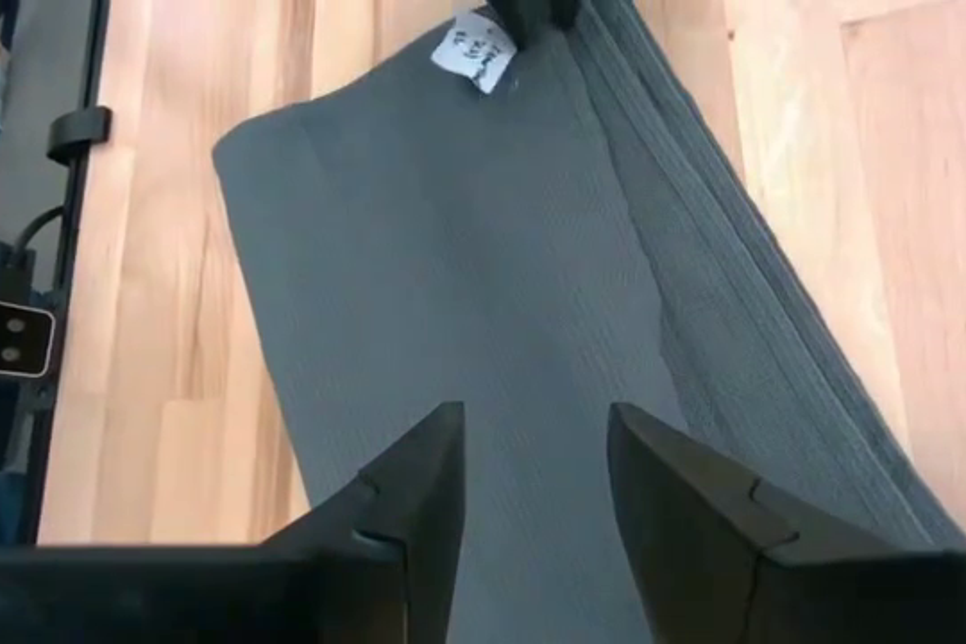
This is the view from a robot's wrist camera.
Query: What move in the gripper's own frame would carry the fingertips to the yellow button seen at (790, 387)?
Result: not in view
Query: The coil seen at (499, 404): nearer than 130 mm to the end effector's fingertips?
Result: coil not visible
Query: Where in the image can you see the towel?
Result: (503, 306)
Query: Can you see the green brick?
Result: no
